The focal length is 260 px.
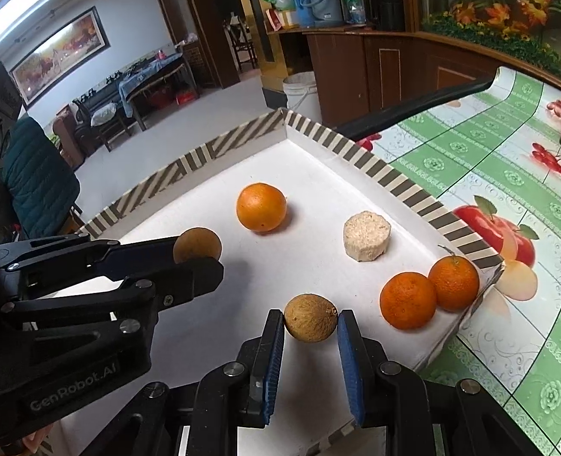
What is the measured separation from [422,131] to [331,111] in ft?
4.81

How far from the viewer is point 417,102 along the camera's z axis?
291 mm

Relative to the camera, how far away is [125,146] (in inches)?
115.40

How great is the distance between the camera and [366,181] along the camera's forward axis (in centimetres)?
18.5

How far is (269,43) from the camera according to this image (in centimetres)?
166.6

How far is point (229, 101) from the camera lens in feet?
9.07

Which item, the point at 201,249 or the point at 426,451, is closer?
the point at 426,451

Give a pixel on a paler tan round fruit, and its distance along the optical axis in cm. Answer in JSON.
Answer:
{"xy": [311, 317], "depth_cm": 11.2}

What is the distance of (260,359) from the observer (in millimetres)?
83

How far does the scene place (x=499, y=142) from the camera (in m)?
0.22

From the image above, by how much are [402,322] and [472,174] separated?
176mm

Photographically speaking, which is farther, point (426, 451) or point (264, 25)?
point (264, 25)

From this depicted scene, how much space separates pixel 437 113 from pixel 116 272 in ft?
1.20

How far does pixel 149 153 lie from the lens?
2.43 meters

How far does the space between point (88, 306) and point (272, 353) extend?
0.228 ft

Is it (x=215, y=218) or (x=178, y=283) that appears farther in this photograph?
(x=215, y=218)

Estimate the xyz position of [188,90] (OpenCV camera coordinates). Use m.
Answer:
(-1.380, -2.024, 3.338)

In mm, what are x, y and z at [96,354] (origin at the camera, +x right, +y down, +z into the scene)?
(-53, 33, 54)
